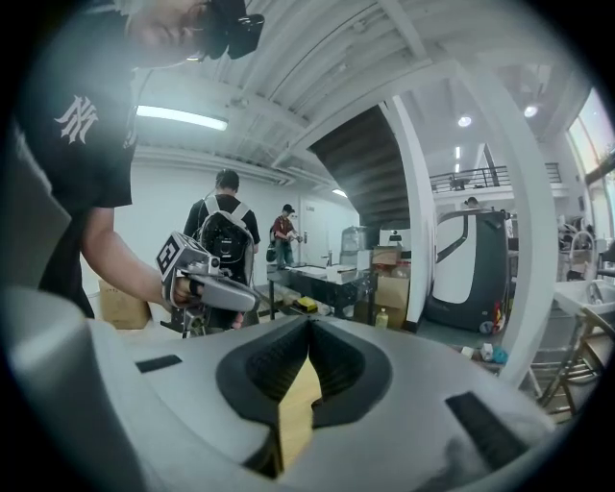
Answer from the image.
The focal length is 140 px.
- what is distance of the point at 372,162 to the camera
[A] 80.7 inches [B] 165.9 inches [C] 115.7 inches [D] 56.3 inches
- [A] 80.7 inches
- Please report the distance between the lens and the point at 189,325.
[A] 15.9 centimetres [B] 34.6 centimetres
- [A] 15.9 centimetres
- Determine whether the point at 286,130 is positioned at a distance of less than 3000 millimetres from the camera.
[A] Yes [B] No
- [A] Yes
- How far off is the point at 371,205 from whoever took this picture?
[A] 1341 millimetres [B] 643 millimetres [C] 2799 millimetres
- [C] 2799 millimetres
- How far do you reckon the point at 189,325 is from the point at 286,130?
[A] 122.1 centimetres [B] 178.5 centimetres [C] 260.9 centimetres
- [C] 260.9 centimetres
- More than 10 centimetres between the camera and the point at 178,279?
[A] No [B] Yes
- [B] Yes
